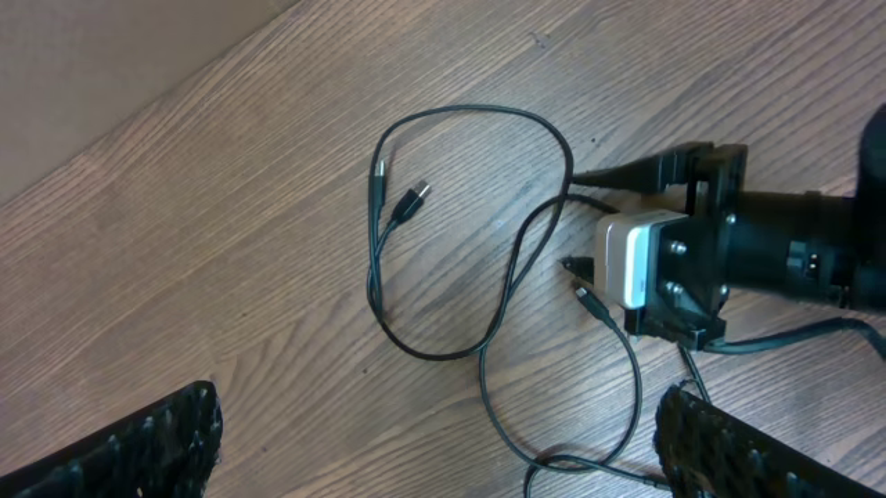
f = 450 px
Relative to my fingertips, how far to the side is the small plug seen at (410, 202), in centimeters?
2.8 to the left
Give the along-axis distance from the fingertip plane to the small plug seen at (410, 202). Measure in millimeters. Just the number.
284
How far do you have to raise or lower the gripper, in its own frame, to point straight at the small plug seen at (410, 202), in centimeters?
5.8 down
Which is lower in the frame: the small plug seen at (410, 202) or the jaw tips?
the jaw tips
